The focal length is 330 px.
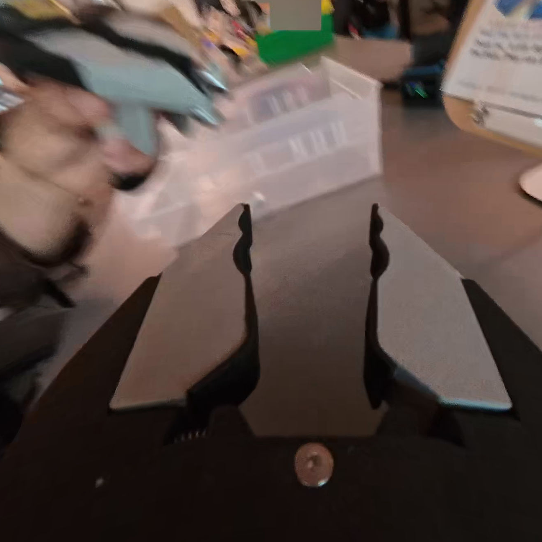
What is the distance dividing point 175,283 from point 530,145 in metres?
0.220

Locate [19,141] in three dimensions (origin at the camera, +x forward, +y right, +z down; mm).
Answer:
(242, -170, -91)

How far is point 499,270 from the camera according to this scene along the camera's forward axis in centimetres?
22.4

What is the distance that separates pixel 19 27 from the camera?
189mm

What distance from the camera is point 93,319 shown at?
363 mm

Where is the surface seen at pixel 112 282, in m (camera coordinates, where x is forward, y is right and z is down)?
(0.402, -0.175, 0.009)

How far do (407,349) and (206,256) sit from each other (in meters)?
0.063

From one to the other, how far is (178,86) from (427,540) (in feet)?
0.610

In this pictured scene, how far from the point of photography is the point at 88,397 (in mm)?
70

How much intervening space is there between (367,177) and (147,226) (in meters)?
0.258

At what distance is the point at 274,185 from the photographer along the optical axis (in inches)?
14.51

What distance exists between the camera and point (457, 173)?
0.321m

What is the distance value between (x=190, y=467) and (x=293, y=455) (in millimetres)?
15

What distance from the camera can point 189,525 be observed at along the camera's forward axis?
0.049 m

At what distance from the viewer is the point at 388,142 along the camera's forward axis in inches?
16.59

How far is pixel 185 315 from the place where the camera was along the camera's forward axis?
85mm

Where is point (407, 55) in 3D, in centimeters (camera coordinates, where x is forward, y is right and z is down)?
(68.9, 32.0, -50.9)
